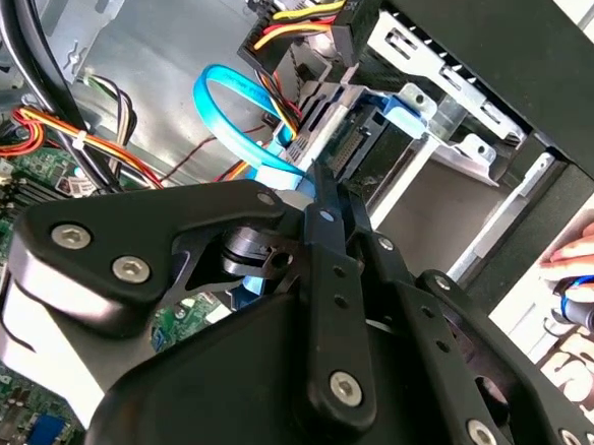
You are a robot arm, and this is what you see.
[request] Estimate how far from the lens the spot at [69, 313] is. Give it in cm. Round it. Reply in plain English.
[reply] In this image, the depth of the spot at [69, 313] is roughly 7 centimetres.
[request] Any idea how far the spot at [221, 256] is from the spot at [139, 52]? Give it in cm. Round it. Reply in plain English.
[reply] The estimated distance from the spot at [139, 52] to the spot at [221, 256] is 23 centimetres.
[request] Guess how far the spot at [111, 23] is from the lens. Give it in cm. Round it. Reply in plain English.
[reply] From the viewpoint of this photo, the spot at [111, 23] is 27 centimetres away.
